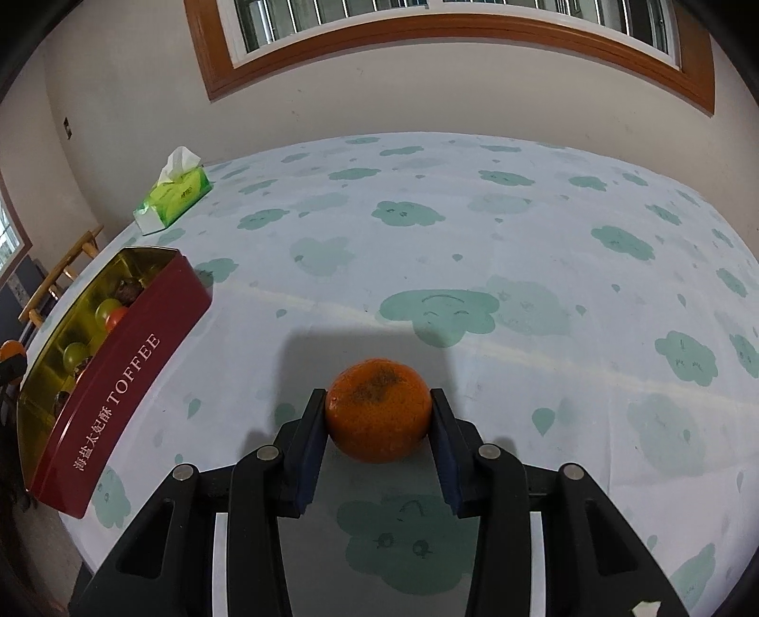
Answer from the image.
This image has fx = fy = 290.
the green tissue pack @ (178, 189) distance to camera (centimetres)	37
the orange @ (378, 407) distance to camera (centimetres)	10
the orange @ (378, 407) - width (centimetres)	4
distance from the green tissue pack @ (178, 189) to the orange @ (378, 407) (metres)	0.51
